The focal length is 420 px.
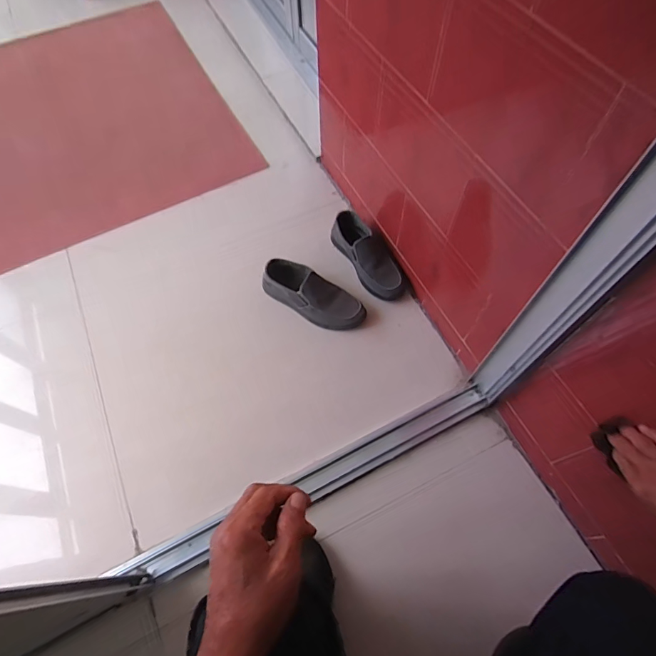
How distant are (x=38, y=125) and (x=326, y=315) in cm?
131.4

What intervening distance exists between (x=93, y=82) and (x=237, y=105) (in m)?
0.563

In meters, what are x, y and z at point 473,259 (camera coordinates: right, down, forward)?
(0.280, -0.131, 0.799)

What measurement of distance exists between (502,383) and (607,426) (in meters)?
0.251

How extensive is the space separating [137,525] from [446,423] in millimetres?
698

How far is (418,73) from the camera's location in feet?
2.352

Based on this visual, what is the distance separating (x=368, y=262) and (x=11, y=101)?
4.797 ft

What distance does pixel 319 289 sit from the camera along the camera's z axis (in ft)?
3.337

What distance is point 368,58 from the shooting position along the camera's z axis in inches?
32.68

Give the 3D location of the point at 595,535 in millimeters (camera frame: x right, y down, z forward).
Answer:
(502, 389, 780)

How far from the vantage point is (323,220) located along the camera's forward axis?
1.211m

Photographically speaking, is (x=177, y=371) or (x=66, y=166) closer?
(x=177, y=371)

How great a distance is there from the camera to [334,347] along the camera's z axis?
1.039m

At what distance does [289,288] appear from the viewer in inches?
39.81

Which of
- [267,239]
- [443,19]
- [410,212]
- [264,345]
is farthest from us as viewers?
[267,239]

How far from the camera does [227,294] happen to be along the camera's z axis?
1.143 m

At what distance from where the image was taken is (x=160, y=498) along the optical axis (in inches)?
35.20

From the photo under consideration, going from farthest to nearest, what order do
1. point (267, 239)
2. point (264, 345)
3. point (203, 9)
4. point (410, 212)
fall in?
point (203, 9)
point (267, 239)
point (264, 345)
point (410, 212)

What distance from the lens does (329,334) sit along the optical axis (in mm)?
1038

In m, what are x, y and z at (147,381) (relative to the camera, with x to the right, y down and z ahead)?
(-0.438, 0.131, 1.012)

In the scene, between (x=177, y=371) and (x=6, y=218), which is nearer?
(x=177, y=371)

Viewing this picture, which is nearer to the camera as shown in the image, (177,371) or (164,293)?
(177,371)

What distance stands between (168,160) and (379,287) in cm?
85.4
